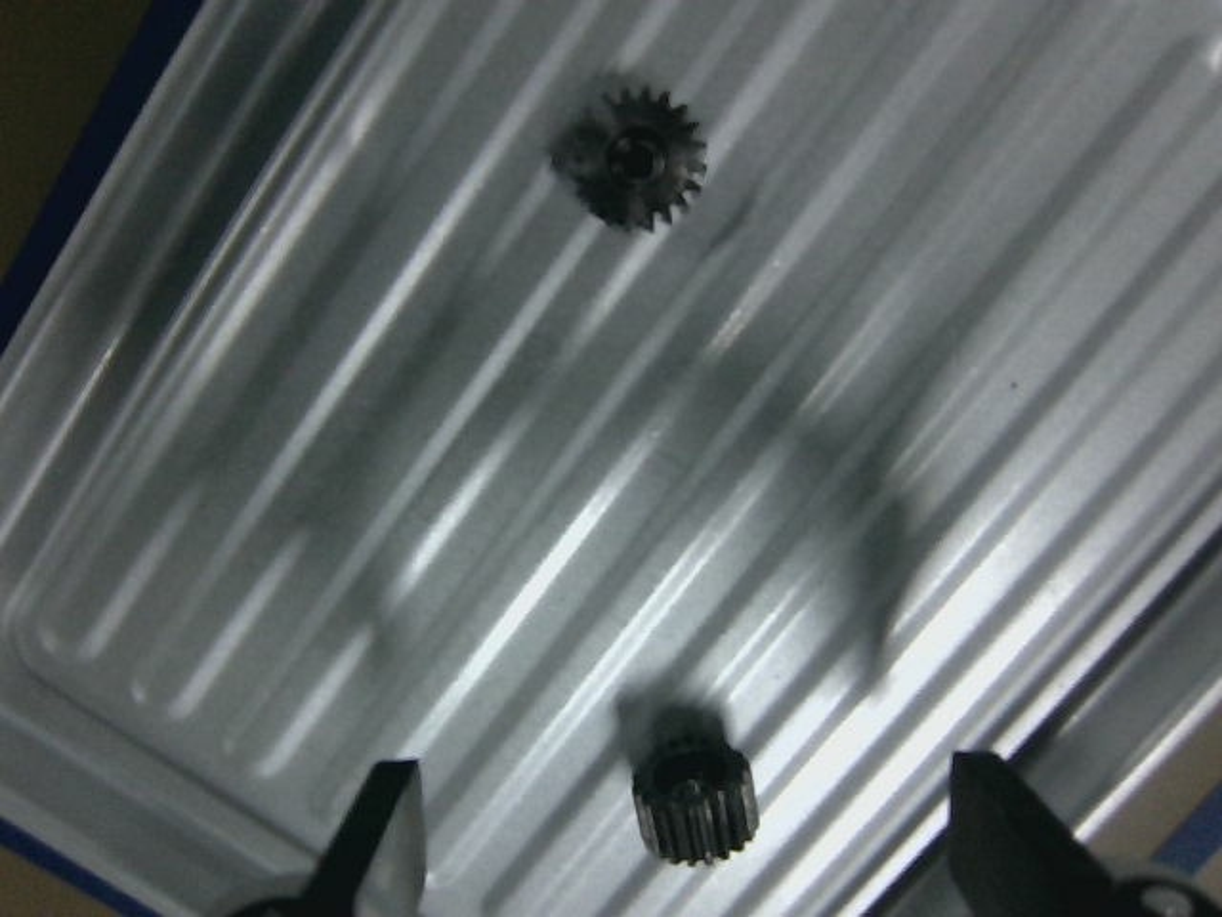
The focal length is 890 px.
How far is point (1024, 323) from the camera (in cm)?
15.2
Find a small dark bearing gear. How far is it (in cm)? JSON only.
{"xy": [634, 157], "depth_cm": 13.6}
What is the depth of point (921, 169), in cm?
14.7
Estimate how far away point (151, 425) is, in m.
0.160
